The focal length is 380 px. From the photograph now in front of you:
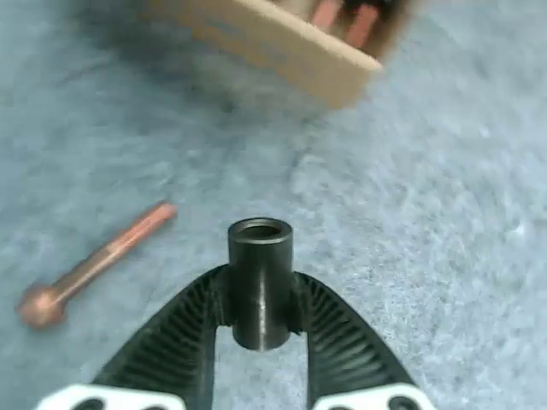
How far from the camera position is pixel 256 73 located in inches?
7.29

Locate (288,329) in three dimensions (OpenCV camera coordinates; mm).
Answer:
(2, 37, 117)

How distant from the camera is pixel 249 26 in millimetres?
149

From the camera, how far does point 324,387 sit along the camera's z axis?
0.080 m

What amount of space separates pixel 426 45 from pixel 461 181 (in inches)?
2.73

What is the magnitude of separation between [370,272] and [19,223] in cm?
16.4

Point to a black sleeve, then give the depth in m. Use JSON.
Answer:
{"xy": [261, 257], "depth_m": 0.105}

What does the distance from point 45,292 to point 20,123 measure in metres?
0.078

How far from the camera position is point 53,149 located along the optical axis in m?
0.178

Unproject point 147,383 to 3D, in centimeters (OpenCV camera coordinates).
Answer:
(-2.7, 3.6, 7.8)

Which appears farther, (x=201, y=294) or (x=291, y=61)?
(x=291, y=61)

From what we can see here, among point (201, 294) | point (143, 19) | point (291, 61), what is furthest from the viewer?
point (143, 19)

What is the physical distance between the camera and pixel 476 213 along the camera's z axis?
190 millimetres

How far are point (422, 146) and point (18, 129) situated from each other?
190 mm

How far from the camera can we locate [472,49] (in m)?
0.193

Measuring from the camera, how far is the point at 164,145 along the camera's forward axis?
181 millimetres

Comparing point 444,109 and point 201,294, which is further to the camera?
point 444,109

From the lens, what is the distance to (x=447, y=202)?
0.622 feet
